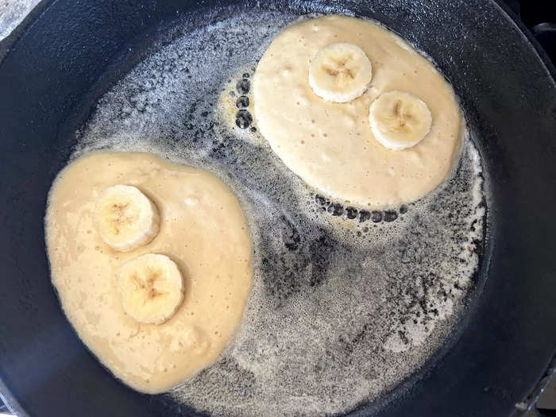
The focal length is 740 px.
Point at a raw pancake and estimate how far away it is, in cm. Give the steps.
Pixel: (179, 238)
Edge pixels: (102, 152), (193, 374)
Size in pixels = sqrt((193 - 102)^2 + (374 - 152)^2) = 240 px
Real size ≈ 10.4 cm
Distance from the camera = focal length * real size / size in pixels = 740 * 10.4 / 240 = 32.1 cm
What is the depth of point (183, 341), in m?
0.31
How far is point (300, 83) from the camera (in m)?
0.35
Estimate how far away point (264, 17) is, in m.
0.37
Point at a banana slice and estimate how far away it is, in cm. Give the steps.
Pixel: (150, 287)
Edge pixels: (142, 255), (159, 323)
Size in pixels = sqrt((159 - 142)^2 + (323 - 255)^2) = 70 px
Real size ≈ 2.9 cm
Distance from the camera = focal length * real size / size in pixels = 740 * 2.9 / 70 = 30.7 cm
